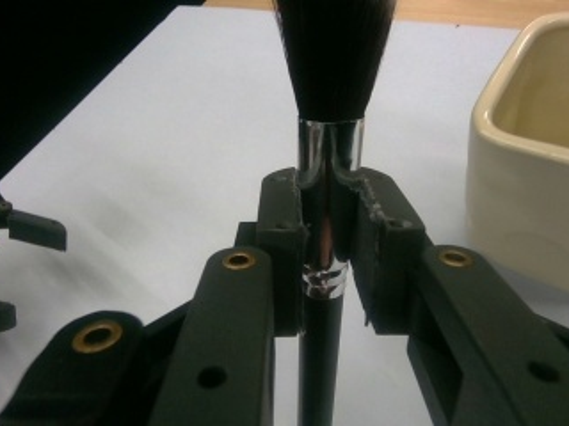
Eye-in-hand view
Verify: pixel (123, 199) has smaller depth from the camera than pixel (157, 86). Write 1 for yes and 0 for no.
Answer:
1
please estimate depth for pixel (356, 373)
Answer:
Roughly 21.7 cm.
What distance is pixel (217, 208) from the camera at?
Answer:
Roughly 32.5 cm.
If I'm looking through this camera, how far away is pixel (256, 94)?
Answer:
Roughly 38.9 cm.
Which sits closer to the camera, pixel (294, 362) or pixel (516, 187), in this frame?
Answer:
Pixel (516, 187).
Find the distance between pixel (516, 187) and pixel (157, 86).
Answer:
Roughly 42.0 cm.
